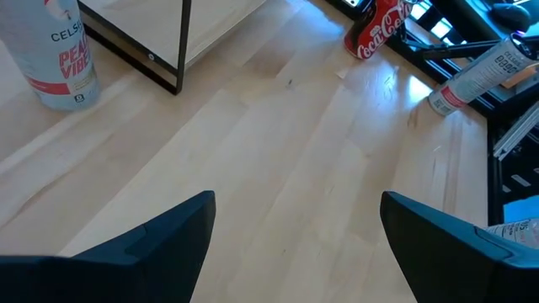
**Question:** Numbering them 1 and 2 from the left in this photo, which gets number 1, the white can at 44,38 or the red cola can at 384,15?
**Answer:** The white can.

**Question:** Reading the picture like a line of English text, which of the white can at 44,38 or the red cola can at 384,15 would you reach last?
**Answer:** The red cola can.

